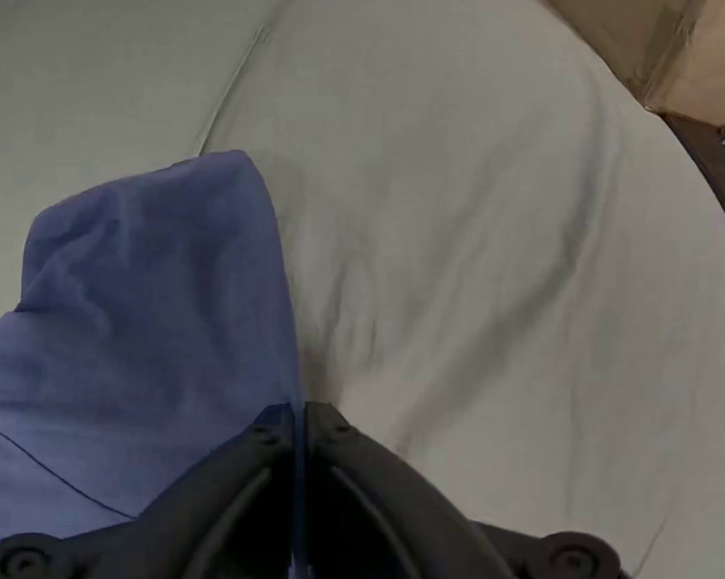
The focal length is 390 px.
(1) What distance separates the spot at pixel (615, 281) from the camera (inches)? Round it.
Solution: Approximately 8 inches.
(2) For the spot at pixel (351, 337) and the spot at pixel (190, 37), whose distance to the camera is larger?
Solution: The spot at pixel (190, 37), by depth.
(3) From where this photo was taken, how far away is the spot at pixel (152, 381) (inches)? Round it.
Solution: It's 6 inches away.
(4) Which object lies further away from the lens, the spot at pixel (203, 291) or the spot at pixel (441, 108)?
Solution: The spot at pixel (441, 108) is more distant.
